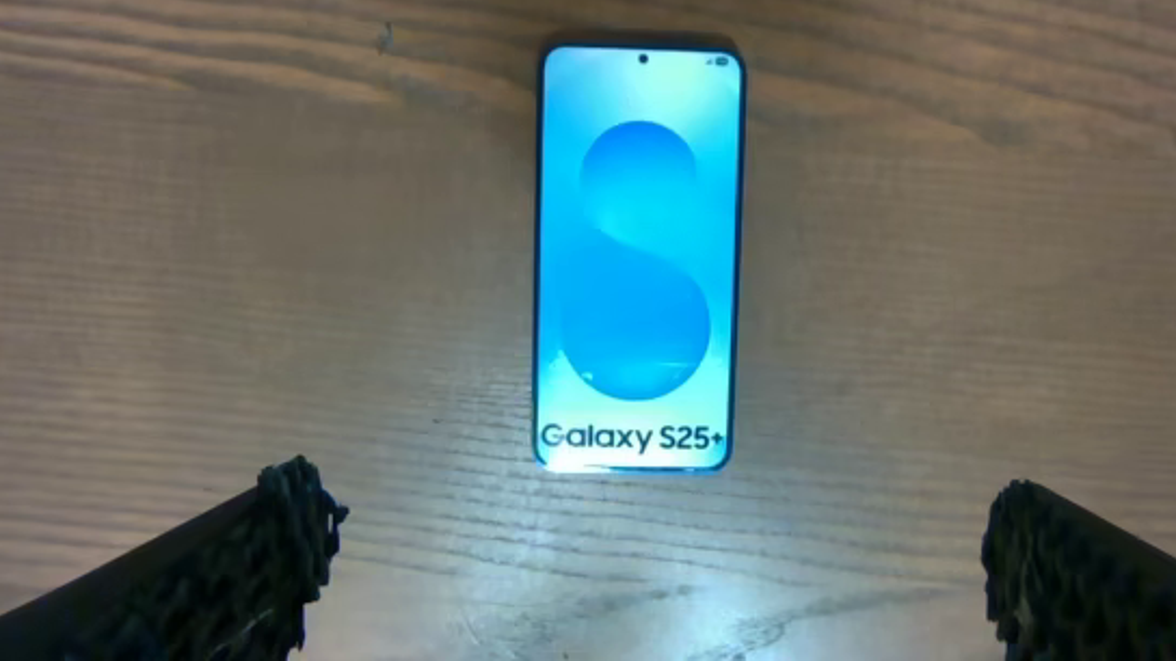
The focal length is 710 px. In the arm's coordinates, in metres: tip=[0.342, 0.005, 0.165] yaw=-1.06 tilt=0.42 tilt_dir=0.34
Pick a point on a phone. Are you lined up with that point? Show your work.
Phone: pixel (636, 253)
Spot straight below the gripper: (622, 346)
Error right in the picture ≈ 0.005 m
Error up in the picture ≈ 0.034 m
Picture right, in the arm's axes = (cos(yaw), sin(yaw)) = (cos(-1.06), sin(-1.06)) = (0.489, -0.872)
Picture up, in the arm's axes = (-sin(yaw), cos(yaw)) = (0.872, 0.489)
Move = error right × picture right + error up × picture up = 0.005 × (0.489, -0.872) + 0.034 × (0.872, 0.489) = (0.032, 0.012) m
Goal = tip + move = (0.342, 0.005) + (0.032, 0.012) = (0.374, 0.017) m
Length of the move = √(0.032² + 0.012²) = 0.034 m
Lined up (within 0.02 m)? 0.034 ≥ 0.02, so no
